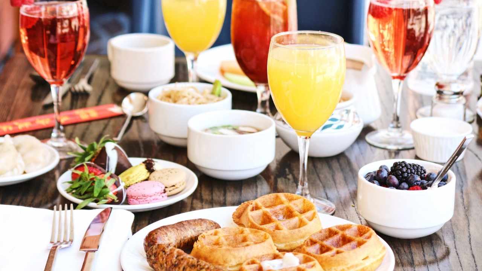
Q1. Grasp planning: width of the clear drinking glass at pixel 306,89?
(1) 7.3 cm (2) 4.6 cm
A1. 1

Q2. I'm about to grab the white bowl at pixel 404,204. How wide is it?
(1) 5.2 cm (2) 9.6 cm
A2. 2

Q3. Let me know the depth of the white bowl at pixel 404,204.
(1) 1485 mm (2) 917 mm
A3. 2

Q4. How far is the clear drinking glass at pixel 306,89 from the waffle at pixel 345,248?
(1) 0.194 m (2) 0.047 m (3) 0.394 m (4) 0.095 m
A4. 1

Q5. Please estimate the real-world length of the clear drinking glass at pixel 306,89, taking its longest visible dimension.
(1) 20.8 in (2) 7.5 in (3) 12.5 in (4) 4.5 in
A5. 2

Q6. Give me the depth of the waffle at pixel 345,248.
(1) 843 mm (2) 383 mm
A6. 1

